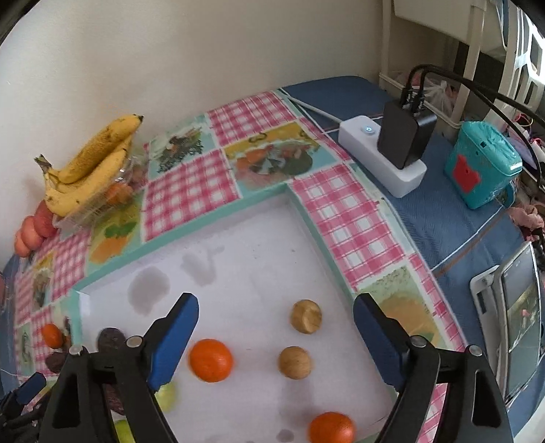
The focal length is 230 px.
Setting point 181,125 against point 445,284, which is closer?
point 445,284

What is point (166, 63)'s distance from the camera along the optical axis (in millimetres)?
280

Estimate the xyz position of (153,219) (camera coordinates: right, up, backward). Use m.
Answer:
(-0.150, 0.005, -0.253)

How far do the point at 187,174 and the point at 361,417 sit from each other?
0.34 m

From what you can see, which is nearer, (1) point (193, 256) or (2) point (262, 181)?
(1) point (193, 256)

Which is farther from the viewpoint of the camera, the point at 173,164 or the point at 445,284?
the point at 173,164

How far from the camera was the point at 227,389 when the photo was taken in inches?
5.79

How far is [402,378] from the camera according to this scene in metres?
0.05

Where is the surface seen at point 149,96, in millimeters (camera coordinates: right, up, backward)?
(-219, 228, -311)

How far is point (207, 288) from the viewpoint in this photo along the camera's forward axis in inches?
7.74

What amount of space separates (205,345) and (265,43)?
0.45 metres

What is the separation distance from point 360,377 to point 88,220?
0.43 metres

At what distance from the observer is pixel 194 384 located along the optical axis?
0.497ft

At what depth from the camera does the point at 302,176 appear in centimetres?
24.2

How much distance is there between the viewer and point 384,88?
0.39 m

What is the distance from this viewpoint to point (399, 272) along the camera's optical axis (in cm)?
18.0

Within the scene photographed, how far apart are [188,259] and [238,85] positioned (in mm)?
328
